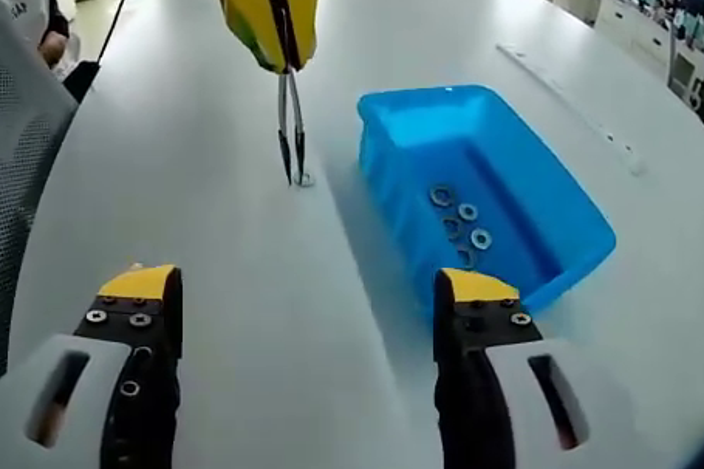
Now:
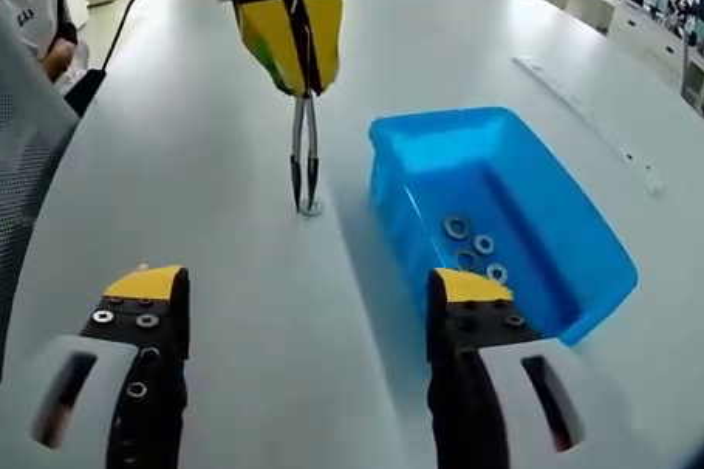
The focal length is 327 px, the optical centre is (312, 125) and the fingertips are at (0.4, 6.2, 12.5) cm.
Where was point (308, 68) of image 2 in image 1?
[287, 46]
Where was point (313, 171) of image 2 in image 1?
[301, 144]
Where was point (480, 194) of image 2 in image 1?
[463, 166]
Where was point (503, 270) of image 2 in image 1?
[487, 235]
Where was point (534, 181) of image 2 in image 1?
[515, 154]
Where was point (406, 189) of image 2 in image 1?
[393, 161]
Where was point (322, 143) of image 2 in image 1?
[309, 118]
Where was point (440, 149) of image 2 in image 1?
[425, 124]
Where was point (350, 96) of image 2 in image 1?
[338, 76]
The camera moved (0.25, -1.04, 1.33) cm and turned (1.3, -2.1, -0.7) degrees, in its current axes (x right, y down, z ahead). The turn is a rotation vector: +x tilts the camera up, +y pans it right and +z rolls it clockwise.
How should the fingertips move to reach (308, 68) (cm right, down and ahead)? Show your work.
Match in image 1: (287, 46)
Lens distortion: too large to triangulate
Depth by eye ≈ 14.8 cm
Right of the camera = (x - centre x) * depth / focal length = (308 - 312) * 14.8 / 327 = -0.2 cm
Down from the camera = (y - centre y) * depth / focal length = (68 - 125) * 14.8 / 327 = -2.6 cm
From the fingertips = (right, down, depth) - fingertips = (-0.2, -2.6, 14.8) - (0.4, 6.2, 12.5) = (-0.6, -8.8, 2.3) cm
Between the fingers? no
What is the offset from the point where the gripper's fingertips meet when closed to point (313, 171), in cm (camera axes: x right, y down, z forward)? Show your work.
Match in image 1: (301, 144)
Lens distortion: small
Without the rotation = (301, 144) rotated by (-1.3, 2.1, 0.7) degrees = (313, 151)
Shift in y = 151 - 171 = -20 px
Pixels from centre = 151 - 125 = 26 px
Depth = (focal length * move down - pixels from centre * move ahead) / shift = (327 * (-1.04) - 26 * 1.33) / (-20) = (-340.08 - 34.58) / (-20) = -374.66 / (-20) = 18.7 cm
Right of the camera = (x - centre x) * depth / focal length = (313 - 312) * 18.7 / 327 = 0.1 cm
Down from the camera = (y - centre y) * depth / focal length = (171 - 125) * 18.7 / 327 = 2.6 cm
From the fingertips = (right, down, depth) - fingertips = (0.1, 2.6, 18.7) - (0.4, 6.2, 12.5) = (-0.3, -3.6, 6.2) cm
Between the fingers? no
